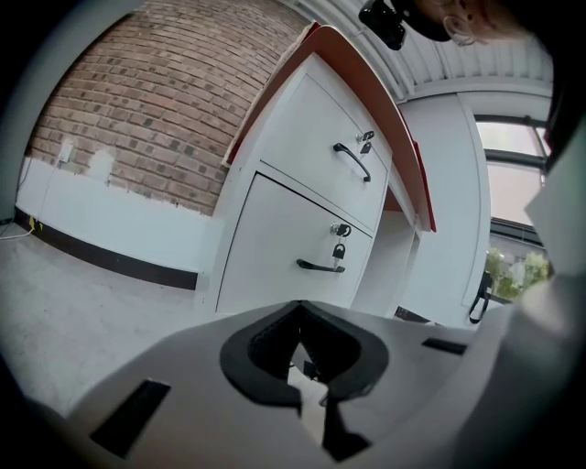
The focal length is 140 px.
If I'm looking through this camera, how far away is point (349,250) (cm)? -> 26.7
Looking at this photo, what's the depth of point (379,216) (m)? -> 0.316
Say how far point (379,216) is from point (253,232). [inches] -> 12.1
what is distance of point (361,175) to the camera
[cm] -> 24.6
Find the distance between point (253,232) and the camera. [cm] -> 15.2
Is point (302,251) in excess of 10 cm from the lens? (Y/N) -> Y.
